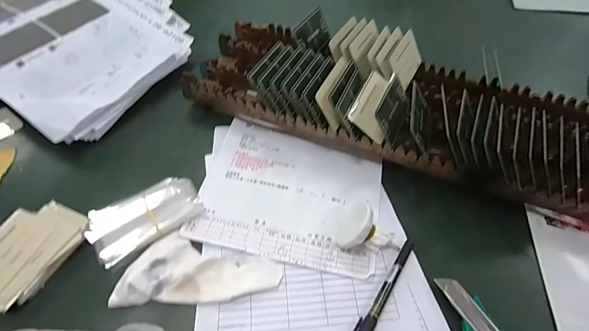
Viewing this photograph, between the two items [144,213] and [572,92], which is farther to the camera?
[572,92]

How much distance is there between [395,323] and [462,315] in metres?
0.062

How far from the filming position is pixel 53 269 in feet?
1.059

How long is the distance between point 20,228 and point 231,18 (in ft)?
1.601

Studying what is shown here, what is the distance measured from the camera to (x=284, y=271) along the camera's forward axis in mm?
333

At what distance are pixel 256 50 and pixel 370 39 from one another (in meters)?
0.168

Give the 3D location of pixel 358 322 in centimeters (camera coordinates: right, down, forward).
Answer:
(6.1, 14.8, 30.6)

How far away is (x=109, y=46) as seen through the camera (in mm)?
463

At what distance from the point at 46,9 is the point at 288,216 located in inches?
18.53

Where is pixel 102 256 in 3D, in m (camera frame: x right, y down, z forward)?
(-0.194, 0.092, 0.328)

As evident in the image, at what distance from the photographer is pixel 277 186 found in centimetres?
39.3

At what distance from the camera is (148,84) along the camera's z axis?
46.2 centimetres

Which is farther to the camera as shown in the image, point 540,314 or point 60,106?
point 60,106

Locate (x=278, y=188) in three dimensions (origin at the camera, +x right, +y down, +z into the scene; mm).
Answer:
(-19, 28, 391)

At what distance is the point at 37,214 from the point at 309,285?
0.298 m

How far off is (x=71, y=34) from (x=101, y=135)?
159mm

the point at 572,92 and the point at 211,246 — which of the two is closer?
the point at 211,246

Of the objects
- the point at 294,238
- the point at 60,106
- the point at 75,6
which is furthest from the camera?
the point at 75,6

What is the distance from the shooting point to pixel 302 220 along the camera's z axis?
367 millimetres

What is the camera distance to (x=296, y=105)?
15.20 inches

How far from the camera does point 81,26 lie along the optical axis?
469 mm

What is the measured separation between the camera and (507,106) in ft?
1.356

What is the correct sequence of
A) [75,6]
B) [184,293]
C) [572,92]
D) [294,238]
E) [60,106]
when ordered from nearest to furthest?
[184,293], [294,238], [60,106], [75,6], [572,92]
